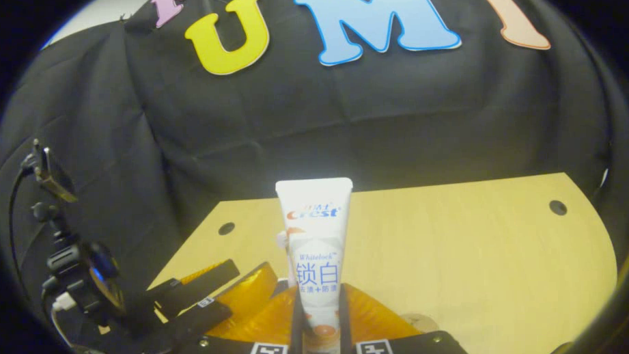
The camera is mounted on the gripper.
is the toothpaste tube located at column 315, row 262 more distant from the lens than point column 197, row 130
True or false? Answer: false
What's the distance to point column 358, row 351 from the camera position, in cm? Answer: 5.5 cm
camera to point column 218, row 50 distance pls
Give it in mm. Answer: 535 mm
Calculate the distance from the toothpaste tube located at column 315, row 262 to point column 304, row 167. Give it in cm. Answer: 56.1 cm
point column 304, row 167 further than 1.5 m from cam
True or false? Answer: false
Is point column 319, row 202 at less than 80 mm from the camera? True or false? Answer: false
